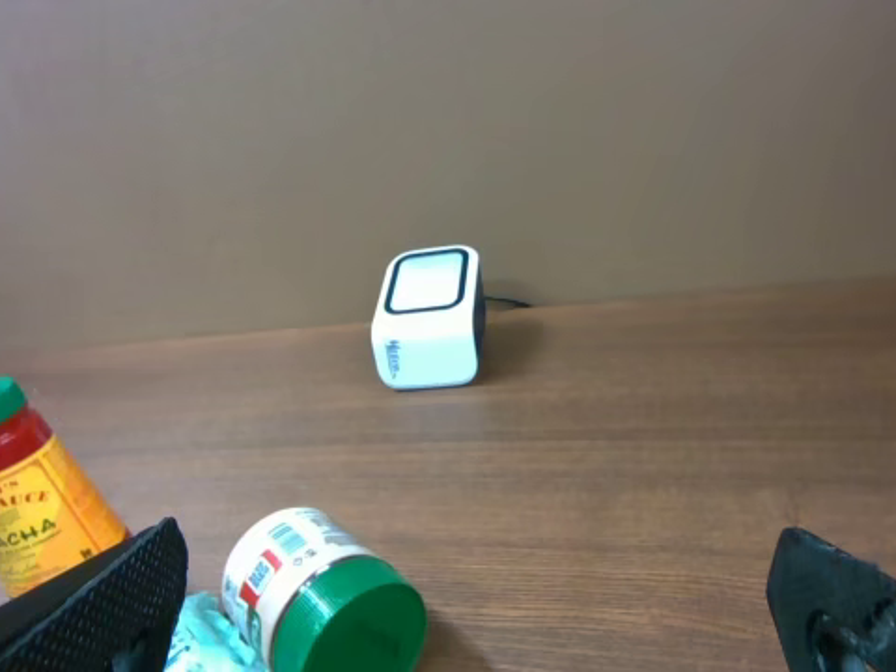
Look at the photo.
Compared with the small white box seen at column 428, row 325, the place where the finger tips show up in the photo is lower.
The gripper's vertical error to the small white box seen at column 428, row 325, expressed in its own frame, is 13.0 cm down.
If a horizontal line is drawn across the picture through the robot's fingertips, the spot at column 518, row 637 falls below it.
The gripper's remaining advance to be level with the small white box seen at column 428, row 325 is 38.5 cm.
